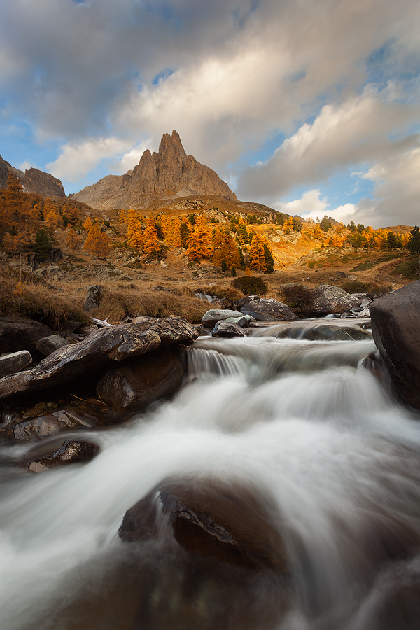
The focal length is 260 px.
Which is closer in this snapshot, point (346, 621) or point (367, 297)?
point (346, 621)

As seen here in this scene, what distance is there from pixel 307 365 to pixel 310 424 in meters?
2.26

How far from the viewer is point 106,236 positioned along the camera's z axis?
61000mm

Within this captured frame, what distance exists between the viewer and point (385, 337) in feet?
15.5

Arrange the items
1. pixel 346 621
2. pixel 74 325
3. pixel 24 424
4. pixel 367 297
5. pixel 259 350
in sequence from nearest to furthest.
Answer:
1. pixel 346 621
2. pixel 24 424
3. pixel 259 350
4. pixel 74 325
5. pixel 367 297

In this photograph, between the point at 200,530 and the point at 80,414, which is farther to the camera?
the point at 80,414

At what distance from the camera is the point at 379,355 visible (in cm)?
555

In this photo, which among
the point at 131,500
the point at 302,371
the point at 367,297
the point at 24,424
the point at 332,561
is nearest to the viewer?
the point at 332,561

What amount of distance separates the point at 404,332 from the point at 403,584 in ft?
10.7

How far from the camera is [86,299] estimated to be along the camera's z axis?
15344 mm

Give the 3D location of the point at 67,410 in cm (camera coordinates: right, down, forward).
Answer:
(-274, 184, 498)

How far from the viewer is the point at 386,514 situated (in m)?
2.70

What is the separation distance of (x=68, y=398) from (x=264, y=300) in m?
15.0

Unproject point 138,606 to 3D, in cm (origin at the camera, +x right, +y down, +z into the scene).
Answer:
(-53, 218, 193)

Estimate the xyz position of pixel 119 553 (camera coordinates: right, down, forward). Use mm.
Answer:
(-856, 2251, 2443)

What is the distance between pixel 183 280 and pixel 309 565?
37.0m

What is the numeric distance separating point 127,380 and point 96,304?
35.9 ft

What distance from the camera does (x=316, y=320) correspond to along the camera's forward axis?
16.0 metres

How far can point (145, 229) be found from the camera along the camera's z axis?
209 feet

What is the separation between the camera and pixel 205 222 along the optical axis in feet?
192

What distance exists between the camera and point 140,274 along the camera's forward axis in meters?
41.5

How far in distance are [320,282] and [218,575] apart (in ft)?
123

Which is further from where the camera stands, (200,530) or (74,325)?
(74,325)
